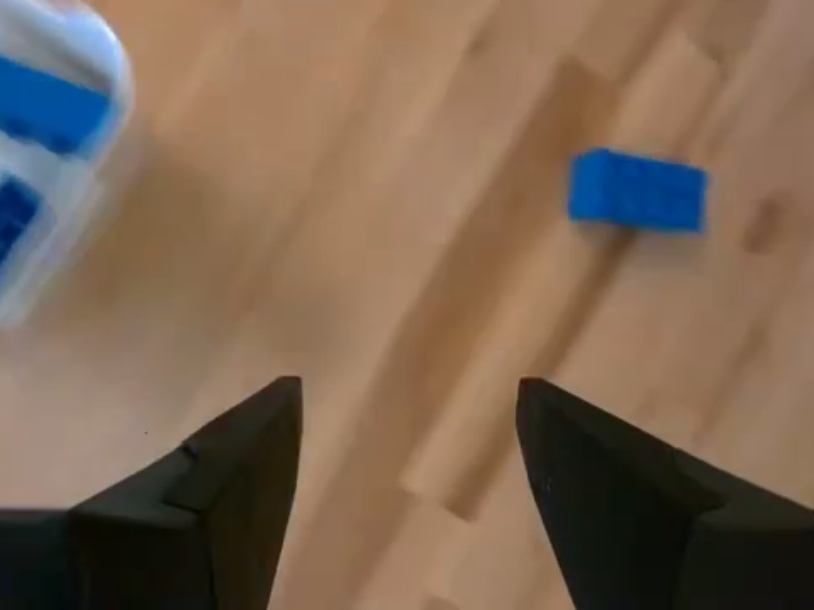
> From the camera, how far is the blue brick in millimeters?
approx. 262 mm
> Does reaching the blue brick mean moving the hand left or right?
right
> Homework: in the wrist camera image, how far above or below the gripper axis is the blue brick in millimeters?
21 mm up
